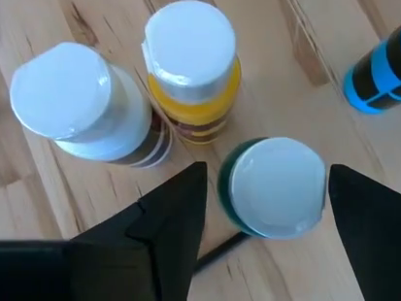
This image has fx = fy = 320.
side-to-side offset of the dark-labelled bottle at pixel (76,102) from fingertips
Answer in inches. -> 2.1 in to the left, approximately.
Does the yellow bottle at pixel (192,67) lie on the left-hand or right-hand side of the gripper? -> That's left.
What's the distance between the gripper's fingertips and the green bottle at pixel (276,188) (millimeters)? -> My estimate: 25 mm.
